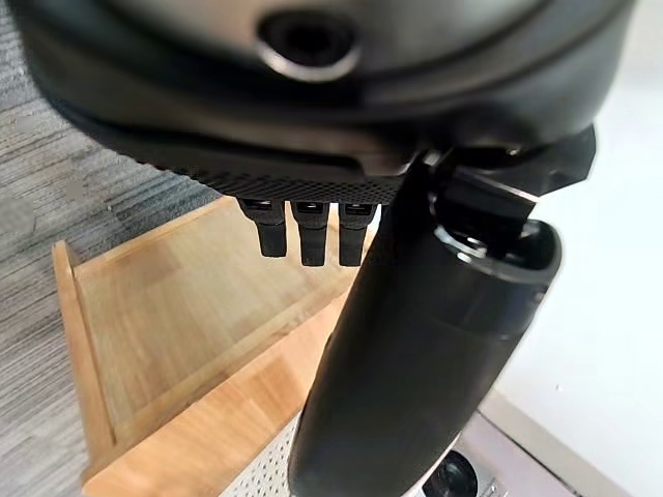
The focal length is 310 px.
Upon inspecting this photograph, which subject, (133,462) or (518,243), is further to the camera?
(133,462)

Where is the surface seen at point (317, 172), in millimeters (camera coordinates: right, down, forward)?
(-6, -19, 66)

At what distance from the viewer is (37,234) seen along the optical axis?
0.52m

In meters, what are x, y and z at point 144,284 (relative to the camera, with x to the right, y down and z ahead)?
(-0.288, 0.033, 0.449)

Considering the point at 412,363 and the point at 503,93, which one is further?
the point at 412,363

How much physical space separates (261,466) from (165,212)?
48.8 cm

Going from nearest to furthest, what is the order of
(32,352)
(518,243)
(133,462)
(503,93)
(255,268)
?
(503,93) < (518,243) < (133,462) < (255,268) < (32,352)

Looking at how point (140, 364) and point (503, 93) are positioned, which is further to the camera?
point (140, 364)

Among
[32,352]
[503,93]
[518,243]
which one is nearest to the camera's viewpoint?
[503,93]

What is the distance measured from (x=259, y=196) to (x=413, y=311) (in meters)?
0.06

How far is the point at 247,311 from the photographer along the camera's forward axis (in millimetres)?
380

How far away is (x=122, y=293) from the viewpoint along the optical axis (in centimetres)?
44.5

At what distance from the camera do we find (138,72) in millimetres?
44

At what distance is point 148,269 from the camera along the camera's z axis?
0.47 metres

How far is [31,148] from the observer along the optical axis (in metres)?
0.47

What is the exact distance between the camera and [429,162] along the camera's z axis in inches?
2.43

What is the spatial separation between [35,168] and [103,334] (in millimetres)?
303

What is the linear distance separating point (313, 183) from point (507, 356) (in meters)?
0.06

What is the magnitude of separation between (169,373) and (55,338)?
1.509ft

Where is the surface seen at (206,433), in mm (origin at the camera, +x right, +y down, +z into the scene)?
(-145, 179, 327)

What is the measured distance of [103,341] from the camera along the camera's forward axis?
39.0cm

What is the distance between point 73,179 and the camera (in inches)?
20.11

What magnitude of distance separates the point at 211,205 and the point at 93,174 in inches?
7.50
